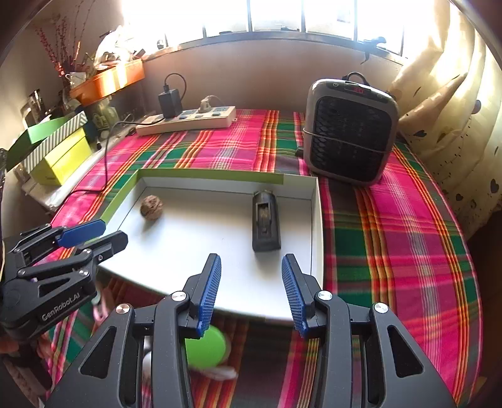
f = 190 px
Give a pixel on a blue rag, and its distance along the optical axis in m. This photo doesn't show any blue rag.
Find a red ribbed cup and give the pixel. I can't tell, because I don't see any red ribbed cup.
Point to a plaid cloth, then give the depth in m. (392, 251), 0.168 m
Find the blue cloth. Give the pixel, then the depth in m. I don't see any blue cloth in this image.
